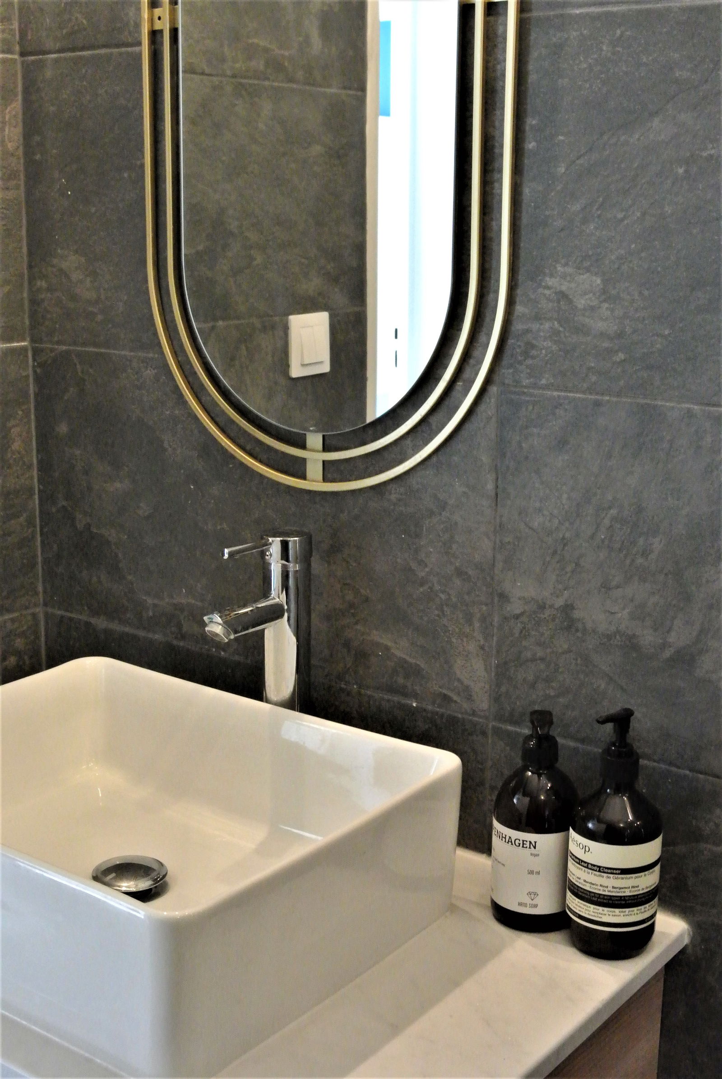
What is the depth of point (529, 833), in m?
1.16
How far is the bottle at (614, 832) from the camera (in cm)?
115.0
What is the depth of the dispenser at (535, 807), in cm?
119.6
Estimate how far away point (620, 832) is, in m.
1.11
